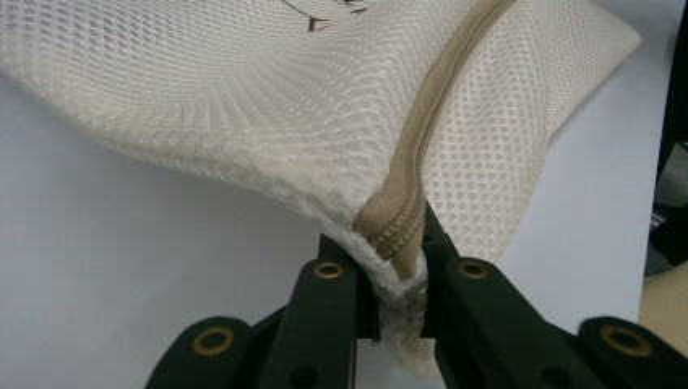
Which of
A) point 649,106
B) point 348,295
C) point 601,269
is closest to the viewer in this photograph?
point 348,295

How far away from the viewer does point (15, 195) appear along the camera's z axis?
0.12 metres

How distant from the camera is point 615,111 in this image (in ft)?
0.70

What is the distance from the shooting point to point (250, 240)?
0.382 ft

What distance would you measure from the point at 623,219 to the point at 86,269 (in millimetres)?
224

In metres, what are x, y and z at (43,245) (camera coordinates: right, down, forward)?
(-0.095, 0.016, 0.110)

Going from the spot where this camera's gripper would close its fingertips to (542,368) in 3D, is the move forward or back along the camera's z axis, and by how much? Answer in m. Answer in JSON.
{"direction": "back", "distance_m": 0.069}

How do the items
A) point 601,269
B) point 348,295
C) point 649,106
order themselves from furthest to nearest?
point 649,106
point 601,269
point 348,295

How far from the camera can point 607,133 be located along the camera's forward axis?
20.1cm

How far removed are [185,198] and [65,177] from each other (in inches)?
1.61

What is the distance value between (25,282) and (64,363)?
28mm

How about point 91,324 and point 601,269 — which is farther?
point 601,269

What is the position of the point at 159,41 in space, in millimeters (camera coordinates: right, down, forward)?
(-68, -56, 128)

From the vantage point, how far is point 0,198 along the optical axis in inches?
4.48

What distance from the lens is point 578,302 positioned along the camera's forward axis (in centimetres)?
14.1

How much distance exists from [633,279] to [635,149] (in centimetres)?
8.7

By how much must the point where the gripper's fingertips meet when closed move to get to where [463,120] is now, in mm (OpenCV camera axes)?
(38, -37, 26)

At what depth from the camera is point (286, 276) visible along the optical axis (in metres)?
0.11

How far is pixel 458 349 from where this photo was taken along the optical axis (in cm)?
6.8

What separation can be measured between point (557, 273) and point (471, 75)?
0.303 feet

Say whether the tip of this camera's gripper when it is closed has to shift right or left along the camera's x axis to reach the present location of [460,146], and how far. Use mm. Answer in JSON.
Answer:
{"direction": "right", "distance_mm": 34}

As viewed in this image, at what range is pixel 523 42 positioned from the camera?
0.17 metres

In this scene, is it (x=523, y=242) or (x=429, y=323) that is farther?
(x=523, y=242)

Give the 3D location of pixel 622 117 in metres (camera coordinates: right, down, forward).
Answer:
(0.168, -0.047, 0.211)

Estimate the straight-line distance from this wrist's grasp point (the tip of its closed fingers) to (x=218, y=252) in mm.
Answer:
56

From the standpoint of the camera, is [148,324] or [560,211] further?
[560,211]

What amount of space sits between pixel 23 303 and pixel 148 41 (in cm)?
9.2
